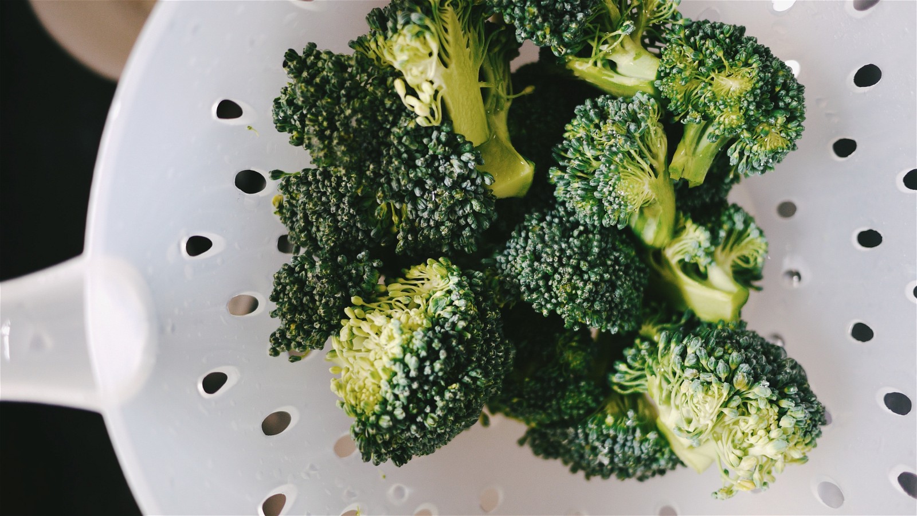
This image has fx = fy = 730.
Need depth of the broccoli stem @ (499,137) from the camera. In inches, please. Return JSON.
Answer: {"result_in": 6.6}
